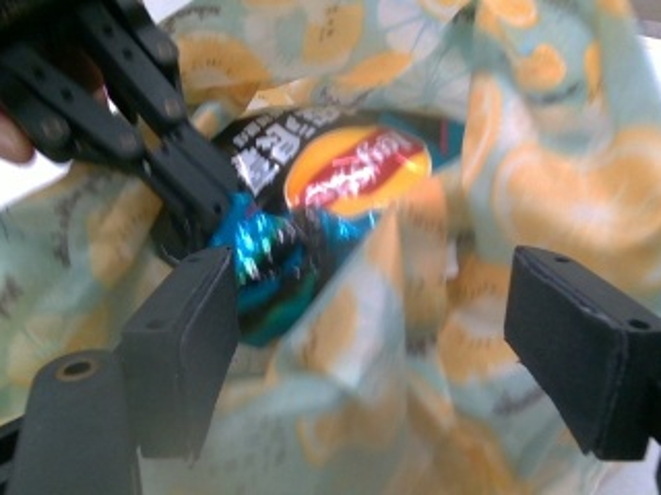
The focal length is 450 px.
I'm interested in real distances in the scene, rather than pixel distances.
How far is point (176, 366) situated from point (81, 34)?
13.4 cm

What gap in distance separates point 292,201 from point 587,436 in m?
0.12

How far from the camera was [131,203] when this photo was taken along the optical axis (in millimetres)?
163

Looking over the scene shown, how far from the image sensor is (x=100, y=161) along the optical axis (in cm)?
15.2

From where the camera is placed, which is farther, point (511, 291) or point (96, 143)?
point (96, 143)

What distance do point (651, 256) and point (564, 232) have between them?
0.02m

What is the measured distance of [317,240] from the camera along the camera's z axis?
158 mm

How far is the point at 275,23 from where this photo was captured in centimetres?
18.3

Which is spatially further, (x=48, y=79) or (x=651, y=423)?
(x=48, y=79)

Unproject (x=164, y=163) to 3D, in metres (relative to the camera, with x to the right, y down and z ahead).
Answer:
(-0.056, -0.028, 0.152)

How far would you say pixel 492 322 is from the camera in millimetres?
134

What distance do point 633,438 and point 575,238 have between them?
0.05 metres

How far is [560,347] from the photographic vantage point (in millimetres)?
79

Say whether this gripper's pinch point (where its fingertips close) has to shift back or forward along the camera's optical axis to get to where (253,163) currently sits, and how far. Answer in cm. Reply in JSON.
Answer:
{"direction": "forward", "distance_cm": 7.5}

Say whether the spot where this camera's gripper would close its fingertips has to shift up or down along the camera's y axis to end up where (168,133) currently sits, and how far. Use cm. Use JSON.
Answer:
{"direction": "up", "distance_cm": 4.7}

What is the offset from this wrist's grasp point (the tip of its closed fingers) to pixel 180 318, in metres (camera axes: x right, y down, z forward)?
(-0.032, 0.004, -0.044)

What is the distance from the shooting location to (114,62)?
0.15 meters

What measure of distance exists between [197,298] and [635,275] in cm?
9.6

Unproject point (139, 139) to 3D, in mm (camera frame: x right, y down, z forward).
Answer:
(-64, -36, 149)

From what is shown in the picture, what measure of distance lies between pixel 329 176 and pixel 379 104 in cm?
4.2

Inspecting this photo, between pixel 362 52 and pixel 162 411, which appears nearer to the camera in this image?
pixel 162 411

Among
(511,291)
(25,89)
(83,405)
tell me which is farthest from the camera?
(25,89)

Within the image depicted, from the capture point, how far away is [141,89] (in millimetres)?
153

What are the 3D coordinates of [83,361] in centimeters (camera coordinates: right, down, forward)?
(-3.4, 1.6, 6.3)

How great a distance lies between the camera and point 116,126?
5.70 inches

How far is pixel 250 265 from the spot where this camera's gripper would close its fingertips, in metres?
0.05

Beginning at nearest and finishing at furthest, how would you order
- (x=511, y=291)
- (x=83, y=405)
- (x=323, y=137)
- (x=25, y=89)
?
(x=83, y=405) → (x=511, y=291) → (x=25, y=89) → (x=323, y=137)
